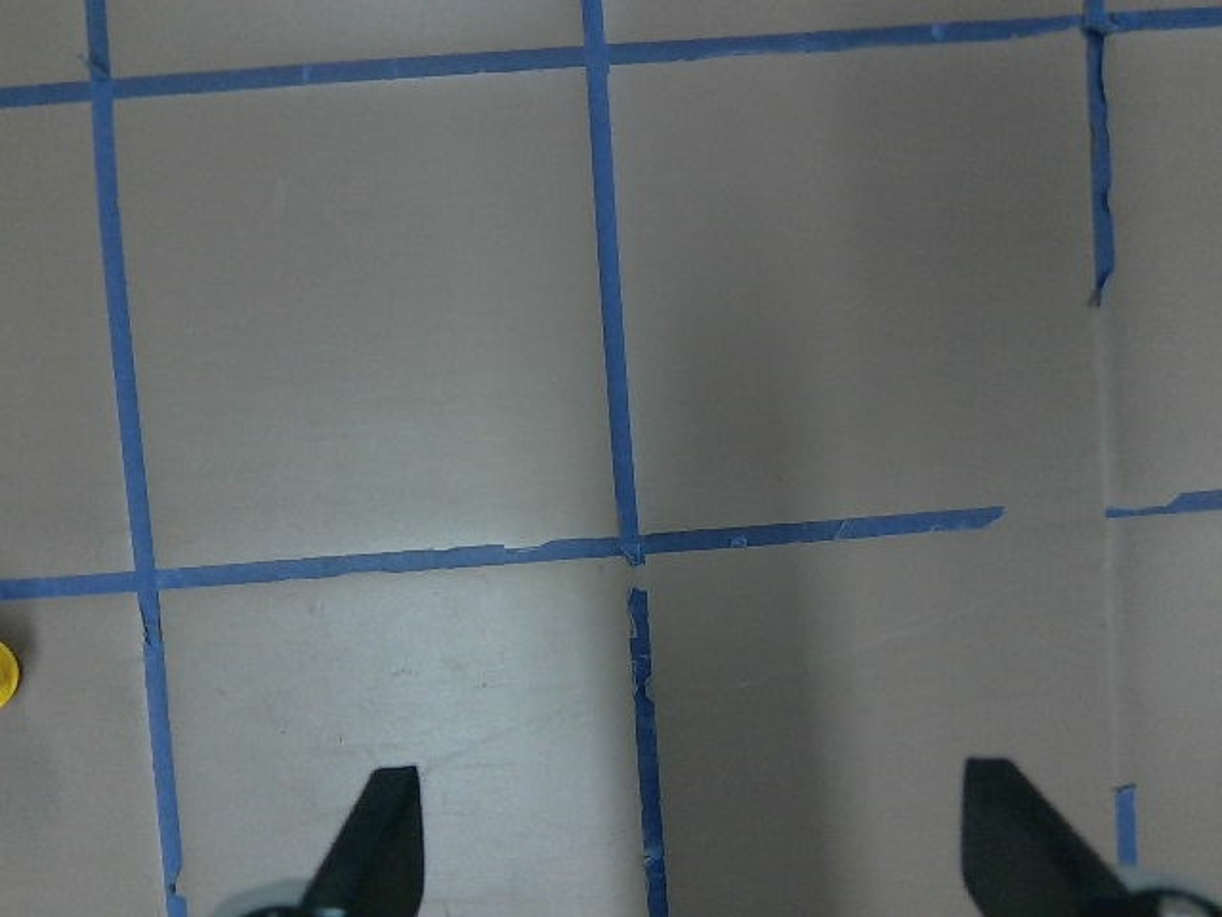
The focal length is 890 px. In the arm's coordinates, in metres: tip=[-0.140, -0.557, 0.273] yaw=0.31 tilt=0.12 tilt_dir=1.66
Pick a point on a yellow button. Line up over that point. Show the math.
Yellow button: at (10, 673)
Going straight down, the gripper lands at: (632, 578)
Error right in the image ≈ -0.305 m
Error up in the image ≈ -0.041 m
Image right, in the arm's axes = (cos(yaw), sin(yaw)) = (cos(0.31), sin(0.31)) = (0.952, 0.305)
Image up, in the arm's axes = (-sin(yaw), cos(yaw)) = (-0.305, 0.952)
Move = error right × image right + error up × image up = -0.305 × (0.952, 0.305) + (-0.041) × (-0.305, 0.952) = (-0.278, -0.132) m
Goal = tip + move = (-0.140, -0.557) + (-0.278, -0.132) = (-0.418, -0.689) m
Length of the move = √((-0.278)² + (-0.132)²) = 0.308 m
Lined up to begin with (within 0.02 m)? 0.308 ≥ 0.02, so no
